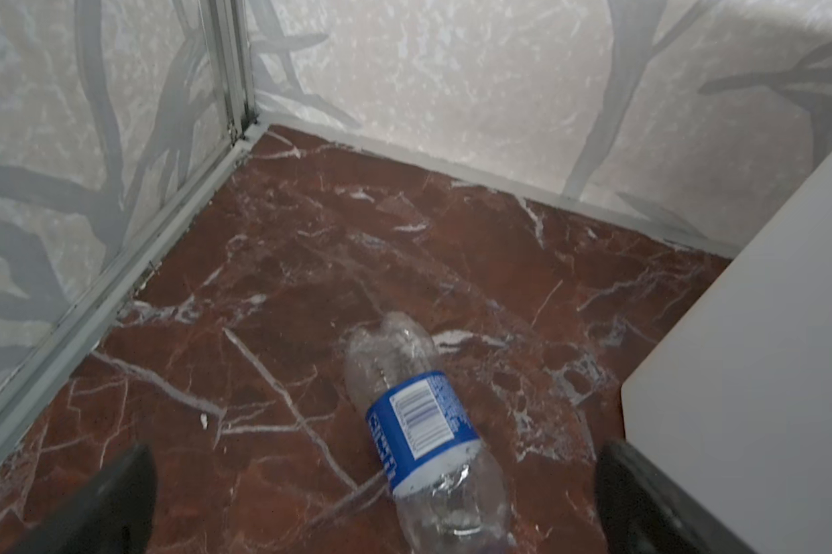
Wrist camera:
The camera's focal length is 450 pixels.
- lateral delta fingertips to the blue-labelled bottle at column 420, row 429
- Right: 2.7 centimeters
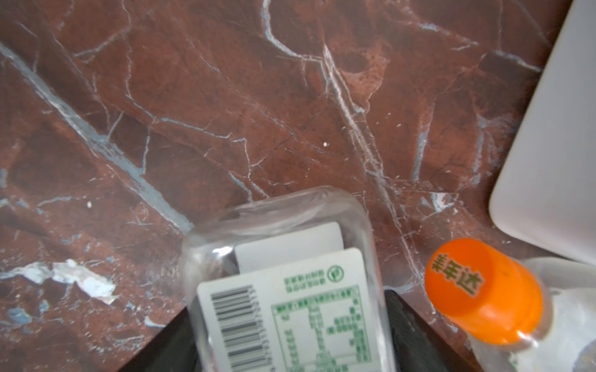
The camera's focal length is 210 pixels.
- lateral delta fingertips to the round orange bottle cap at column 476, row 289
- Right: 6.2 centimeters
